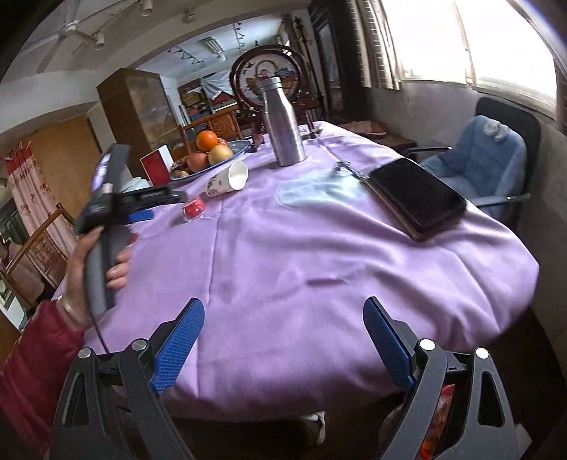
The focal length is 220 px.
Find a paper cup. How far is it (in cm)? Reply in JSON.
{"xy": [228, 179], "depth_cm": 41.9}
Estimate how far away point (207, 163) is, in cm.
65.1
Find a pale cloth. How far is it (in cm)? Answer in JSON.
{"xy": [312, 189], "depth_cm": 36.1}
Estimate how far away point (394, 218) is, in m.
0.250
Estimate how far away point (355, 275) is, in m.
0.194
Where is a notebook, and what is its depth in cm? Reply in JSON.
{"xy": [418, 195], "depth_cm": 24.2}
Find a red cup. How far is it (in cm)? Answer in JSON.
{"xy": [194, 209], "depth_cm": 40.3}
